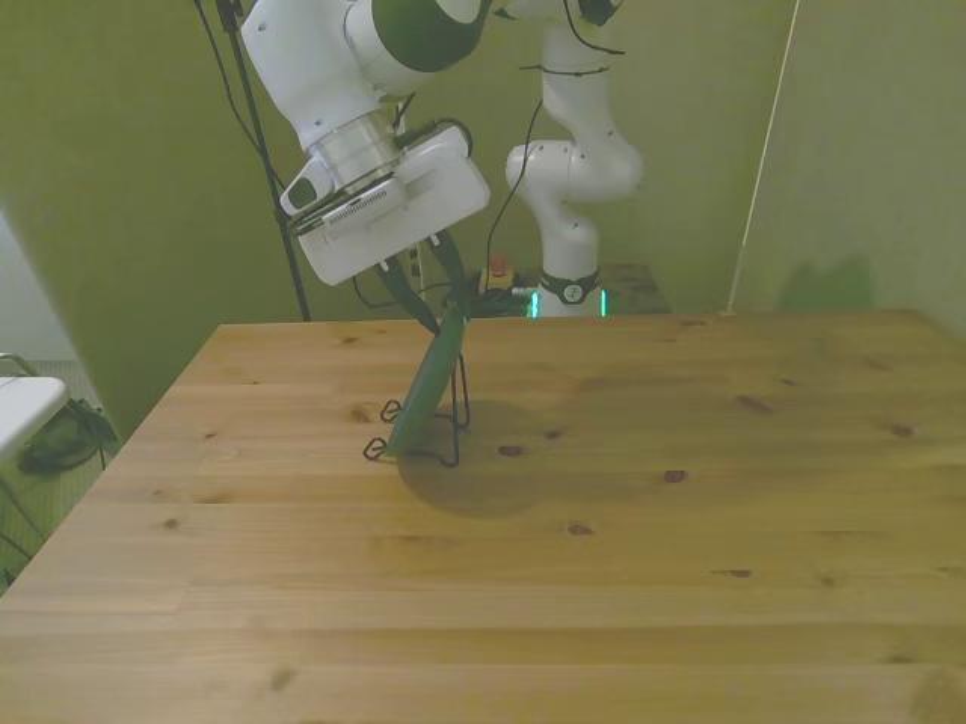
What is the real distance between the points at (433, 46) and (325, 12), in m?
0.106
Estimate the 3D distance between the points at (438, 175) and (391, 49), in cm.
11.5
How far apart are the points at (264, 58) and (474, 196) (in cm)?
21.8
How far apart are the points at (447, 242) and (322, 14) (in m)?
0.227
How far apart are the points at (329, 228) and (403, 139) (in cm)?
11.7
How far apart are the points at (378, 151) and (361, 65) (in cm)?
9.1
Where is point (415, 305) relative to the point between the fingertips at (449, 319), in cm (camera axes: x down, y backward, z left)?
-1.4, 1.2, 3.5
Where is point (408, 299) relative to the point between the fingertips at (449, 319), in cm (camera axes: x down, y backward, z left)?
-2.0, 1.6, 4.3
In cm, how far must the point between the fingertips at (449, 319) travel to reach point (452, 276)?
5.3
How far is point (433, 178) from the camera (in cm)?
56.4
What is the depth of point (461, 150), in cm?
56.0
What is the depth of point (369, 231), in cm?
59.2
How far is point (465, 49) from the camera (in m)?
0.531
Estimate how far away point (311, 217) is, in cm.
58.4
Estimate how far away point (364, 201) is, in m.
0.580
